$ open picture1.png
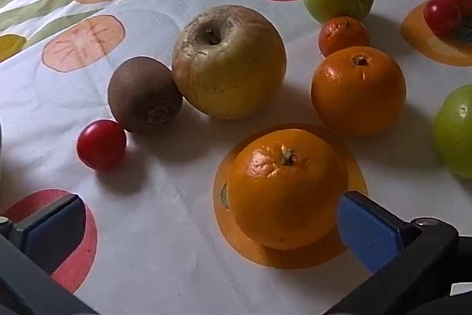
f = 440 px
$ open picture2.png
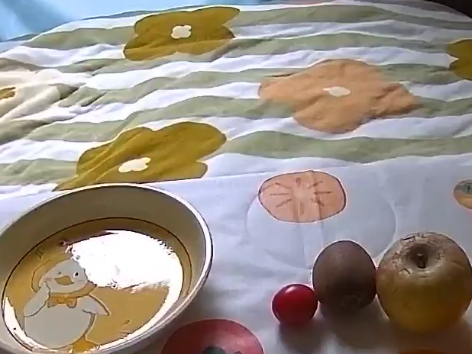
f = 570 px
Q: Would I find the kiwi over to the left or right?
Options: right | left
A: right
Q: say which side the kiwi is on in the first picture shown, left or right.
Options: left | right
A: left
